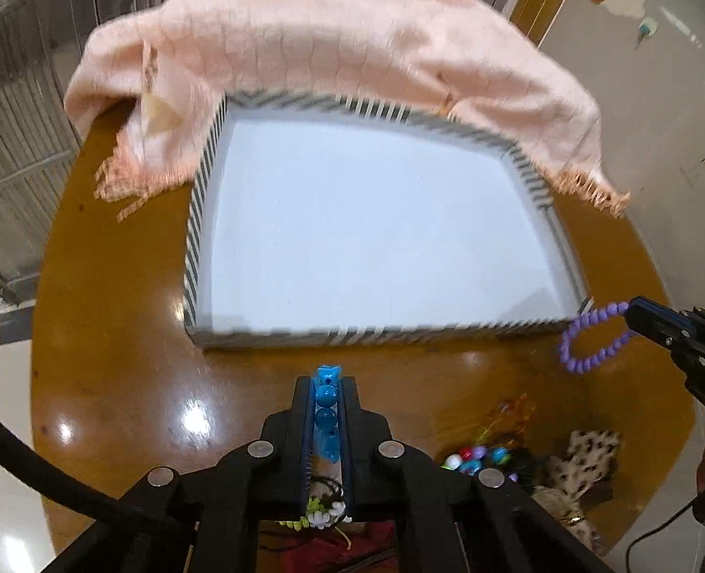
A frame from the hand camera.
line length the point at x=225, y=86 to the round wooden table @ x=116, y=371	28.5 centimeters
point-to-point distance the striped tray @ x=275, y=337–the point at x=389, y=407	8.6 centimeters
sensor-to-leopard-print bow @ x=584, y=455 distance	17.1 centimeters
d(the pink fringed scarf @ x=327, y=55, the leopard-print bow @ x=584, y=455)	41.9 centimeters
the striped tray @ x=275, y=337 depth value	17.3 centimeters
